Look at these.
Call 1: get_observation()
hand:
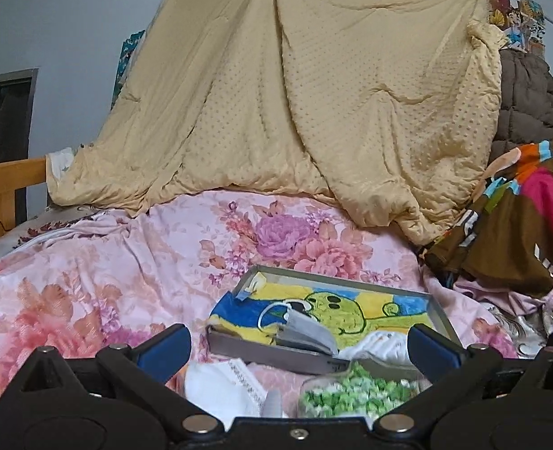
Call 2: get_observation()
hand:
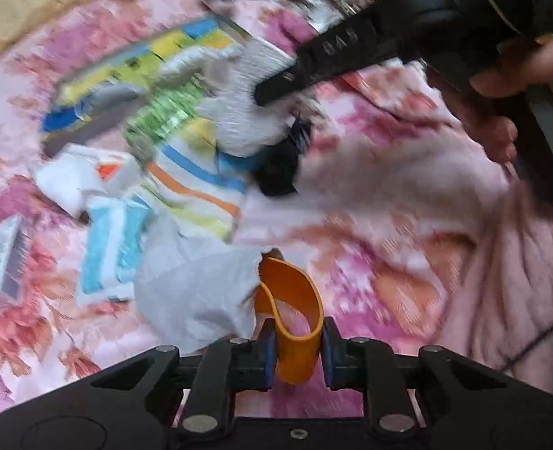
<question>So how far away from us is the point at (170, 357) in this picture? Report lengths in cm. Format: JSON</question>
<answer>{"answer_cm": 9.0}</answer>
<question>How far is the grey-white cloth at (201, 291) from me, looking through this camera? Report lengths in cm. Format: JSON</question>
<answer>{"answer_cm": 15.8}</answer>
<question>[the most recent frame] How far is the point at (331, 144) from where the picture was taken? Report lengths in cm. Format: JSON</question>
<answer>{"answer_cm": 35.6}</answer>
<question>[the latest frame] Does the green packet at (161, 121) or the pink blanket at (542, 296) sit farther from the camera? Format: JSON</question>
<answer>{"answer": "green packet"}</answer>
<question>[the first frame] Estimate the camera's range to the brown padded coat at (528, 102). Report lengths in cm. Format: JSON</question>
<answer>{"answer_cm": 67.8}</answer>
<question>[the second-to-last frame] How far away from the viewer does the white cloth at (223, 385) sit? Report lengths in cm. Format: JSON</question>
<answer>{"answer_cm": 29.1}</answer>
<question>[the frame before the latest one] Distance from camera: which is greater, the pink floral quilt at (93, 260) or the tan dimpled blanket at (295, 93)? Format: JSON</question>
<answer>{"answer": "tan dimpled blanket"}</answer>
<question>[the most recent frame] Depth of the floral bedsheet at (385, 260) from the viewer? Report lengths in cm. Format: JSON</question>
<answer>{"answer_cm": 24.7}</answer>
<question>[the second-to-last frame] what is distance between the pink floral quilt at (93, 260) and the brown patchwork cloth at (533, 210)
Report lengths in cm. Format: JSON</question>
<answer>{"answer_cm": 78.9}</answer>
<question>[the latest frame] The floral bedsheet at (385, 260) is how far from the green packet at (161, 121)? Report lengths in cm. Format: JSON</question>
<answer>{"answer_cm": 29.6}</answer>
